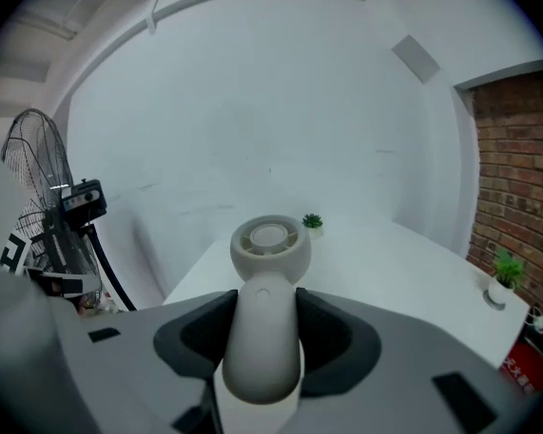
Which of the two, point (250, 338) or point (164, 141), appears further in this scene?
point (164, 141)

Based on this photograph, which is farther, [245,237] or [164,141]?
[164,141]

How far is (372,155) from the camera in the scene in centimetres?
46.7

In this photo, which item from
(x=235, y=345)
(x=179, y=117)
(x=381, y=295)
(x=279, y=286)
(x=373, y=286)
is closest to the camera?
(x=235, y=345)

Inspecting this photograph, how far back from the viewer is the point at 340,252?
395 millimetres

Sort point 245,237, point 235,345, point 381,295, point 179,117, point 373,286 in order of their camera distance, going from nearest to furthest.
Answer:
point 235,345 → point 245,237 → point 381,295 → point 373,286 → point 179,117

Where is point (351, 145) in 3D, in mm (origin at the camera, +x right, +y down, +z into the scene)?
(294, -264, 463)

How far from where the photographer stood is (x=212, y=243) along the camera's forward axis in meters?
0.574

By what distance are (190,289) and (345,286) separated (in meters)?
0.367

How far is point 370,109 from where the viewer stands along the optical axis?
42.0 cm

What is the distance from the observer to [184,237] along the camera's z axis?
1.878 ft

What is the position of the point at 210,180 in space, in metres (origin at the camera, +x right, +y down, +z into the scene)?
(-0.228, -0.137, 0.509)

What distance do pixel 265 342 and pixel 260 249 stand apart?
6.8 cm

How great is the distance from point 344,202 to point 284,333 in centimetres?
53.5

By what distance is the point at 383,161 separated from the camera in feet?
1.542

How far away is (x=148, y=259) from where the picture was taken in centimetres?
61.7

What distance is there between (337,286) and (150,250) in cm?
83.0

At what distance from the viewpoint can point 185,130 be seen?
0.459 m

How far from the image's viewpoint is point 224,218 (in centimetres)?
54.5

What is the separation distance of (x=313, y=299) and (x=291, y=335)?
0.028 metres

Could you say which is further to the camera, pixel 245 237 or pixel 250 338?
pixel 245 237

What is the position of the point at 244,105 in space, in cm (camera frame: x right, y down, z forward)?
(-9.4, -39.8, 43.8)

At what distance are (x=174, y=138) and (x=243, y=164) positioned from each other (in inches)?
12.33
